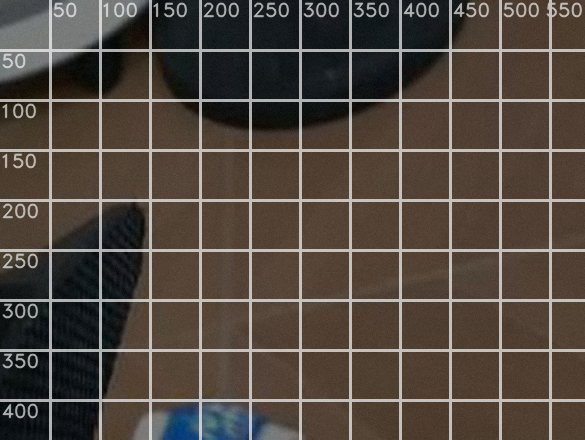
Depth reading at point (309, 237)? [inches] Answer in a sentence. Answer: The estimated depth of point (309, 237) from the camera is 27.1 in.
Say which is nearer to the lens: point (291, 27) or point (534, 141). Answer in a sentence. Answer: Looking at point (291, 27) and point (534, 141), the camera sits closer to point (534, 141).
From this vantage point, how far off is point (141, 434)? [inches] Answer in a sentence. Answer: From the look of it, point (141, 434) is 20.3 in from the camera.
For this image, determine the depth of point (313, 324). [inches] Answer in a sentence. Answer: The depth of point (313, 324) is 24.6 in.
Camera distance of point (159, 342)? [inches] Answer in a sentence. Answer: From the look of it, point (159, 342) is 25.6 in from the camera.
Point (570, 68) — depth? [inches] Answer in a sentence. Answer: Looking through the camera, point (570, 68) is about 30.1 in away.
